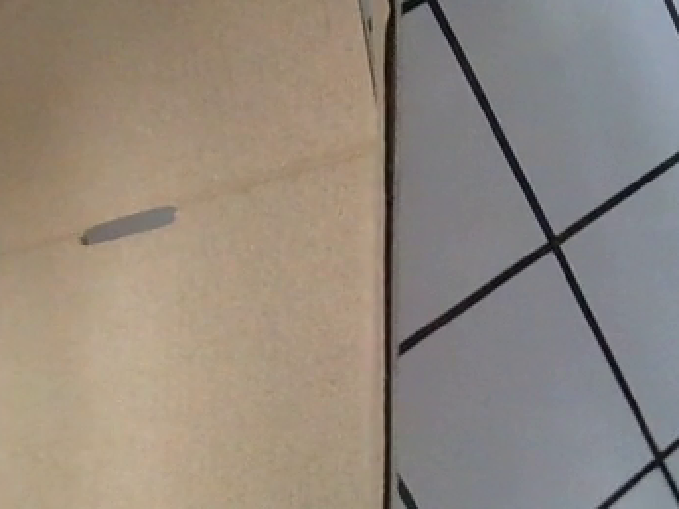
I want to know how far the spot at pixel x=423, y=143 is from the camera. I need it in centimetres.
27.8
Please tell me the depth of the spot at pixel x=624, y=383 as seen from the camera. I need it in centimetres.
30.1
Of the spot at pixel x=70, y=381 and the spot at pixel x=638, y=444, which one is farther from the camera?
spot at pixel x=638, y=444
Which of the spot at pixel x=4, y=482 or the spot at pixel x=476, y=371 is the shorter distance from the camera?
spot at pixel x=4, y=482
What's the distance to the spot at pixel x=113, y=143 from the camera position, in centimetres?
16.3
